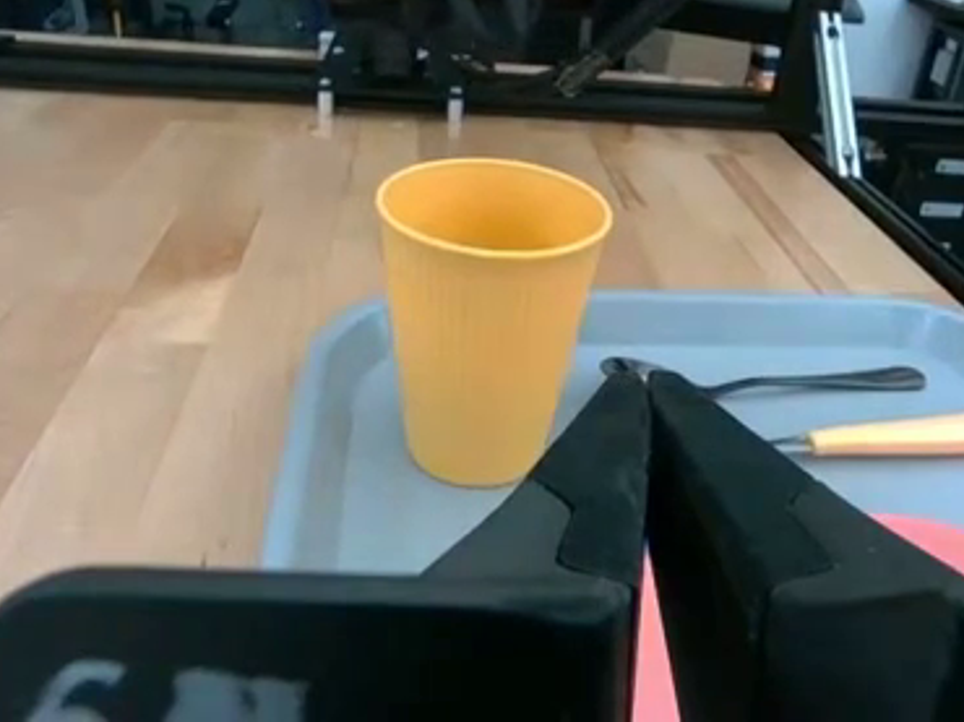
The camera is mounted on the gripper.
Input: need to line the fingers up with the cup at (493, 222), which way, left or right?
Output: left
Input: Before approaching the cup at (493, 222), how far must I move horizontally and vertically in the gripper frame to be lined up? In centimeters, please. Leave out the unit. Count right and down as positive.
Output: [-3.8, 4.3]
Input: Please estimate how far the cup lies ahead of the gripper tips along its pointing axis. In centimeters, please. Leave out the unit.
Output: 21.7
